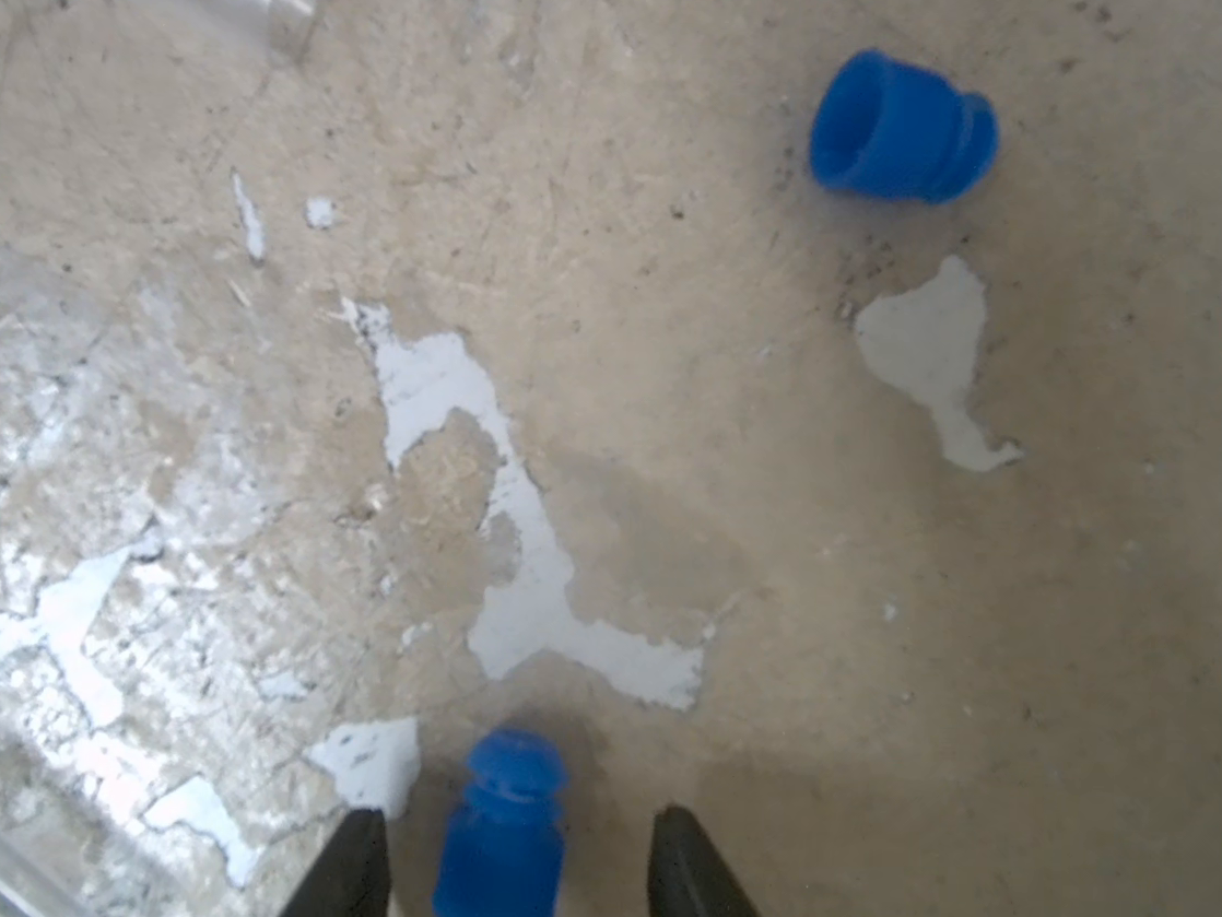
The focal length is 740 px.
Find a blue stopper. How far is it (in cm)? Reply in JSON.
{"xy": [902, 134], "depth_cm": 9.4}
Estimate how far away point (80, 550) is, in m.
0.10
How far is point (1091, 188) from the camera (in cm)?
11.0
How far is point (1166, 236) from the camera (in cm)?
11.1
